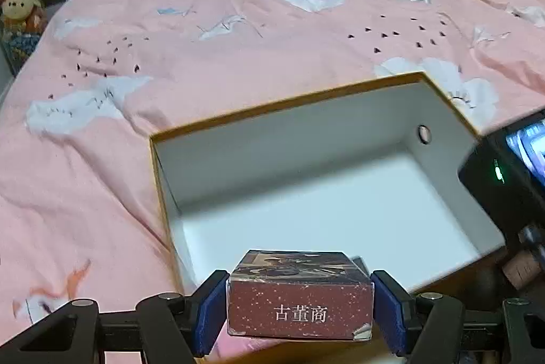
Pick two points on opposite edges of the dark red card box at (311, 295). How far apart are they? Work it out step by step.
Actual size ≈ 4.5 cm
Edges: (227, 293), (374, 298)
Size in pixels = √((374 - 227)² + (298 - 293)²) = 147 px
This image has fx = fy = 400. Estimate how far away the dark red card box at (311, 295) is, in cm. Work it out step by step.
Depth = focal length · actual size / size in pixels = 400 · 4.5 / 147 = 12.2 cm
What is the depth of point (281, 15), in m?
0.673
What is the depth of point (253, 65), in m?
0.489
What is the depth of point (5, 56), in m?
1.321
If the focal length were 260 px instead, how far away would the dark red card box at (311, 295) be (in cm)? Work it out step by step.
Depth = focal length · actual size / size in pixels = 260 · 4.5 / 147 = 8.0 cm
